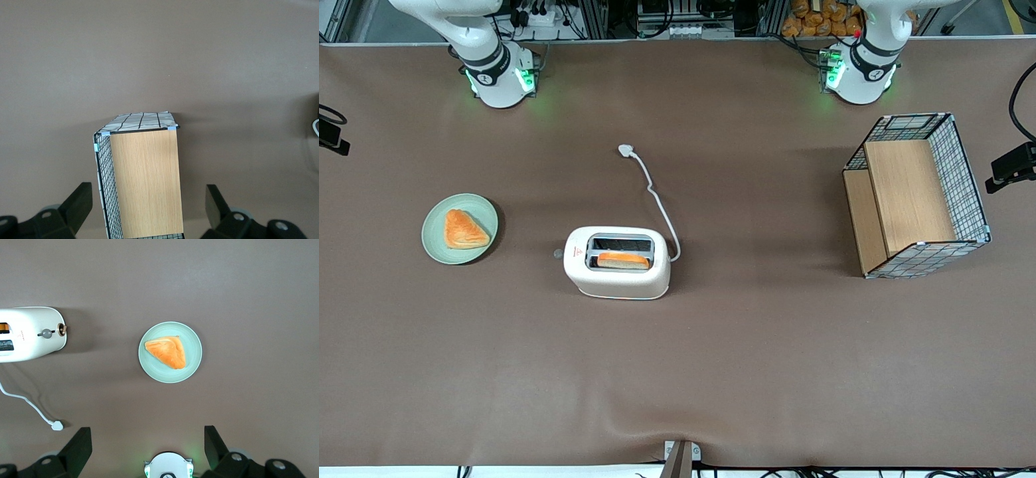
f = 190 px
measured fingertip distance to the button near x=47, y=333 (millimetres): 437
